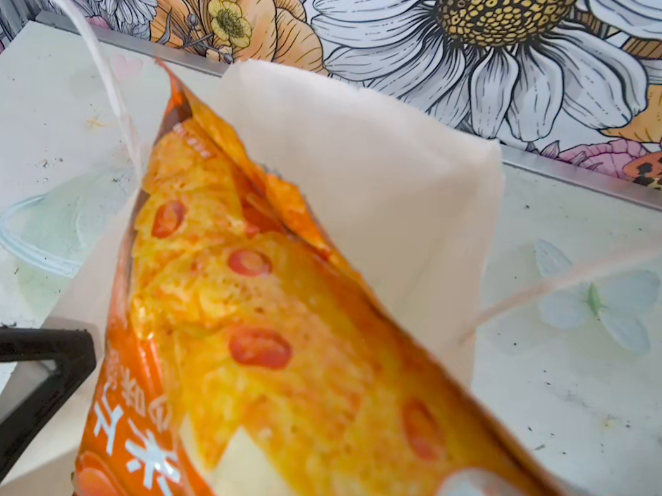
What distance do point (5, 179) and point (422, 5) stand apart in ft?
1.609

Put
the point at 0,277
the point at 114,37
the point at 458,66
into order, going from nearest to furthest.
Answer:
the point at 0,277
the point at 458,66
the point at 114,37

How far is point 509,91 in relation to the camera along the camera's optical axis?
51.0 centimetres

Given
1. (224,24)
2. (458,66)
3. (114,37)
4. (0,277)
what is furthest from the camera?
(114,37)

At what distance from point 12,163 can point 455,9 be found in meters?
0.507

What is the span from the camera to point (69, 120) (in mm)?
489

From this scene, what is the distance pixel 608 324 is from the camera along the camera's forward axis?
463 mm

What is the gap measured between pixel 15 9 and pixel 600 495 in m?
0.878

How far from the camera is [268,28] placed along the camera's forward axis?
20.63 inches

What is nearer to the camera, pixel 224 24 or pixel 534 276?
pixel 534 276

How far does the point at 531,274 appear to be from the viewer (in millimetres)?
474

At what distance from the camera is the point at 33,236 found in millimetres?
413

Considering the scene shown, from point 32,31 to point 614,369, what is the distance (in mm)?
787

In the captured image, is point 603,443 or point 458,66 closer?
point 603,443

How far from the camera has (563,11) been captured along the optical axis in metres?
0.438

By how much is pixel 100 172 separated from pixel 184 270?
1.518ft

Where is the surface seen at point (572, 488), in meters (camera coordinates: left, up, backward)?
(-0.182, -0.180, -0.393)

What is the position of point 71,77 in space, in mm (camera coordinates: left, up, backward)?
(351, 220, -521)

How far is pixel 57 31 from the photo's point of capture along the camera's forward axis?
0.558m

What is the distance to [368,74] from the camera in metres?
0.539

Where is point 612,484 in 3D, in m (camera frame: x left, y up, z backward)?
(-0.212, -0.176, -0.400)

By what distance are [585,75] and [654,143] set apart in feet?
0.329

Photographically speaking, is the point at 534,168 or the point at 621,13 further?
the point at 534,168
